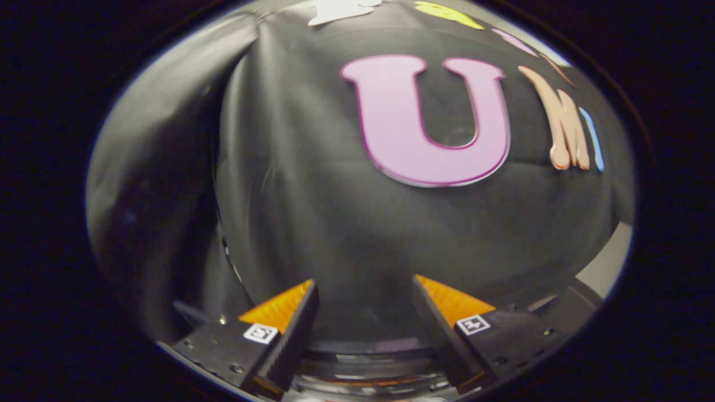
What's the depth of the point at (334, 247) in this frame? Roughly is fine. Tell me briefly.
30 centimeters.
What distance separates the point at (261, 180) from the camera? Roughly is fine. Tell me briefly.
29 centimeters, roughly.
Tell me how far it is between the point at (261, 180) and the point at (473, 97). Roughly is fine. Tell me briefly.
About 38 centimeters.
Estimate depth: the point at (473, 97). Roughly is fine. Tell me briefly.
Approximately 22 centimeters.
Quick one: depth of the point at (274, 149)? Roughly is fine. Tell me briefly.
Its depth is about 28 centimeters.
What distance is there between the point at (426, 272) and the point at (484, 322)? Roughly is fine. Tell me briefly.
It's about 26 centimeters.
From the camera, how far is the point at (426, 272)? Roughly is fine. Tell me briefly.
Depth: 29 centimeters.
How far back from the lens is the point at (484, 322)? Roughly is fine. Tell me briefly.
I'd say 6 centimeters.
